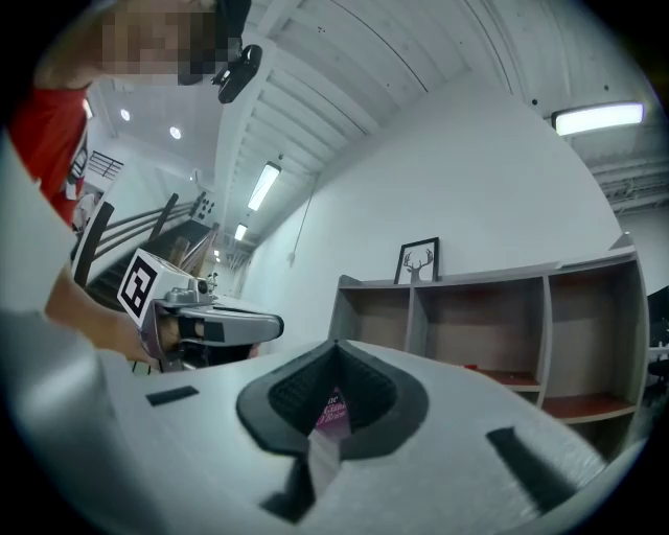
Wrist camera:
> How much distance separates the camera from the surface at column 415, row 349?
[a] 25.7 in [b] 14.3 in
[b]
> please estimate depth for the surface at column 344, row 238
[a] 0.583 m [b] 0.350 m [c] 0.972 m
[c]
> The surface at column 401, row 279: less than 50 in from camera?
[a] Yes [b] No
[a]
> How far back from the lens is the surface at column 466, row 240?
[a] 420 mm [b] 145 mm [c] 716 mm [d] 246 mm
[a]
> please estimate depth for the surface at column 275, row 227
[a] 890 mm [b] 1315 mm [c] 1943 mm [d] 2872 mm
[d]
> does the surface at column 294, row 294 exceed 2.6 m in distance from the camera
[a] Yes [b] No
[b]
